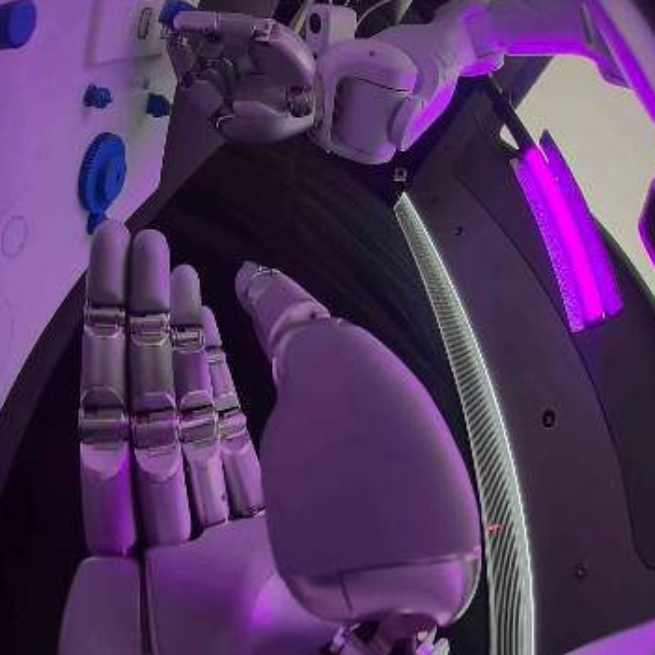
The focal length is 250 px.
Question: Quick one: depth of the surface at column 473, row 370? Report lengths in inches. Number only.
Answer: 56.1

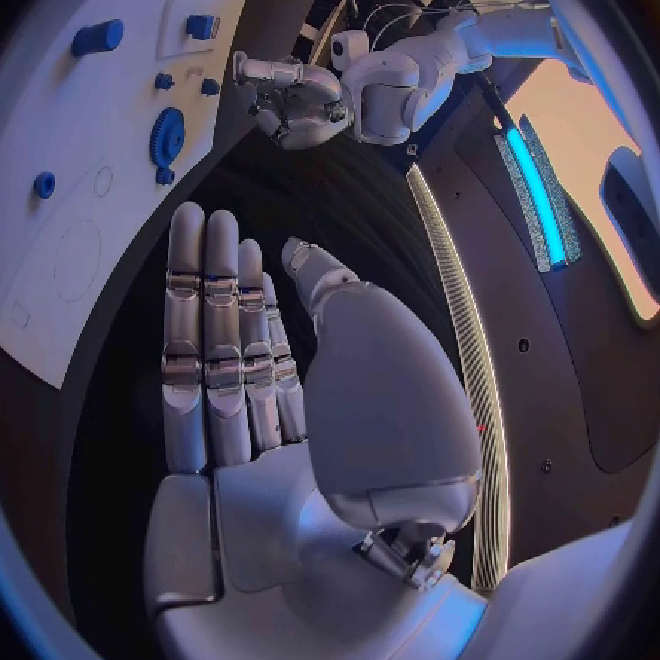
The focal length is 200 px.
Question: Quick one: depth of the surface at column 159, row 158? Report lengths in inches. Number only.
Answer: 5.9

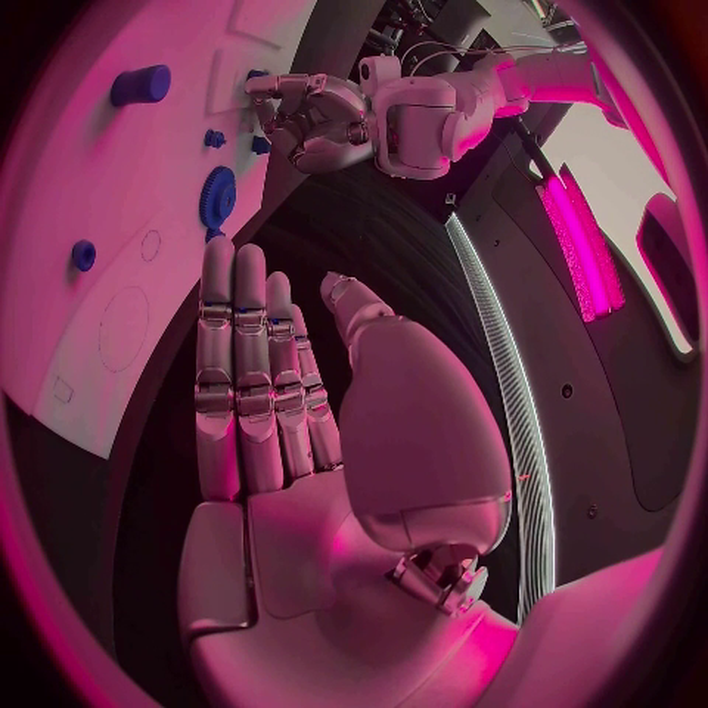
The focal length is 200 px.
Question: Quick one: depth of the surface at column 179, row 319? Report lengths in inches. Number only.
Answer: 8.7

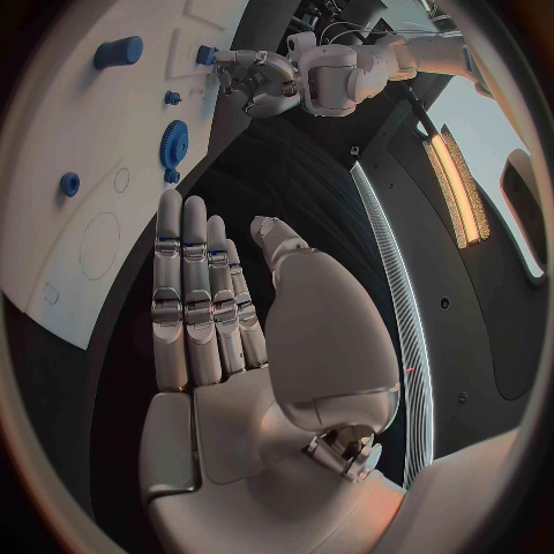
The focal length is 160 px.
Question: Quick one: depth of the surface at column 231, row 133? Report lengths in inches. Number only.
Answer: 18.3

